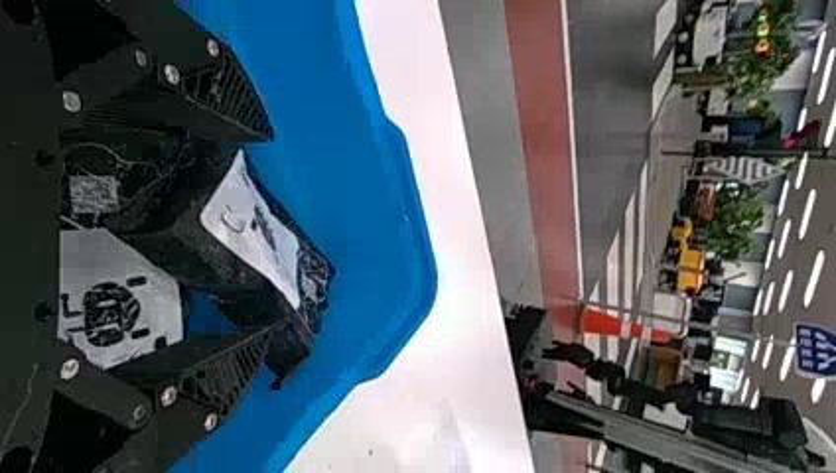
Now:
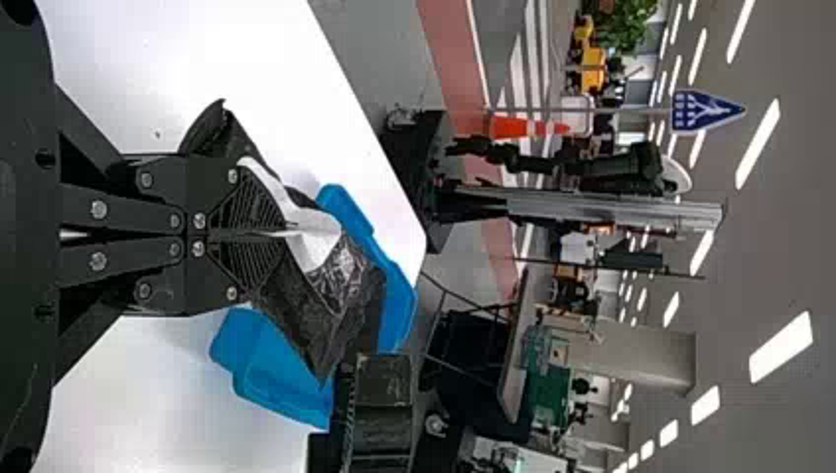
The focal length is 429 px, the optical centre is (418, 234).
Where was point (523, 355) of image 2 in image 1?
out of view
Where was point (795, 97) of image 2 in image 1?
out of view
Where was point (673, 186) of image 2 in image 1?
[819, 460]
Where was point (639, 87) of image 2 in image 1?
[741, 293]
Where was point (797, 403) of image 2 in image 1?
out of view
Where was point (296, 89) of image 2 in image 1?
[474, 376]
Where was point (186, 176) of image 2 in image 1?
moved
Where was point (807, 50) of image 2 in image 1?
out of view
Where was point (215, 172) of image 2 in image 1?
moved
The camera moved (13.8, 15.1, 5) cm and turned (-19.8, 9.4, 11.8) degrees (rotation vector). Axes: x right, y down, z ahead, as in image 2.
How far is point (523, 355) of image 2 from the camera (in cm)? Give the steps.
Same point in image 1: out of view, so can't triangulate
Depth ≈ 260.0 cm
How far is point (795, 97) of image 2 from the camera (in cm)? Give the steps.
Same point in image 1: out of view, so can't triangulate
Depth ≈ 403.9 cm
